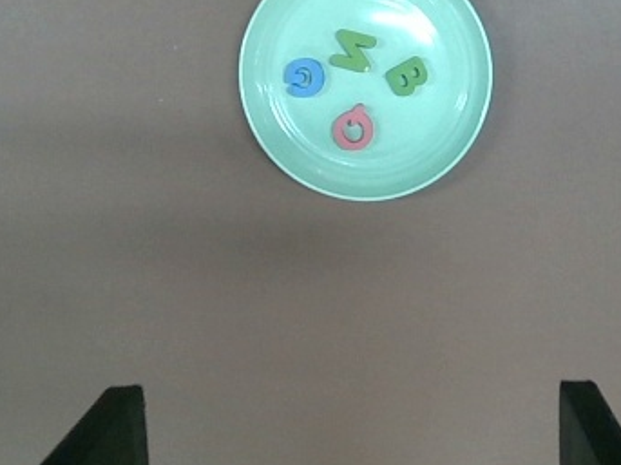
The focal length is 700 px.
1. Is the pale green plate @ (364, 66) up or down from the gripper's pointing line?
up
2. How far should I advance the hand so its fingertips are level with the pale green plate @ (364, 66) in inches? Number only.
16.4
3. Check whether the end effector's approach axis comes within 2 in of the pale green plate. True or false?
False.
